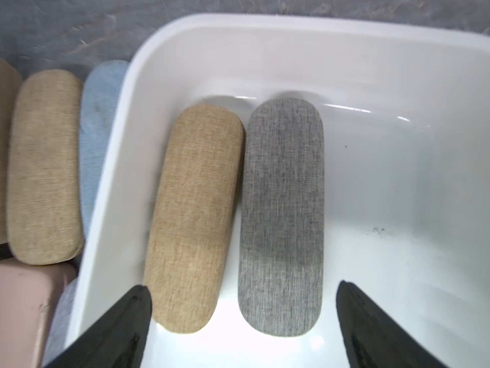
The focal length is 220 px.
Would the hand remain short of the grey oblong cloth case near (284,162) following a 4.3 in forward move along its axis? (Y/N)
N
Left/right offset of the grey oblong cloth case near (284,162) with respect to the end effector? Report lengths in inches.
It comes to 1.1 in right.
Is the grey oblong cloth case near (284,162) higher or lower than the gripper's aim point in the wrist camera, and by what distance? Report lengths in inches.
It's 0.8 in up.
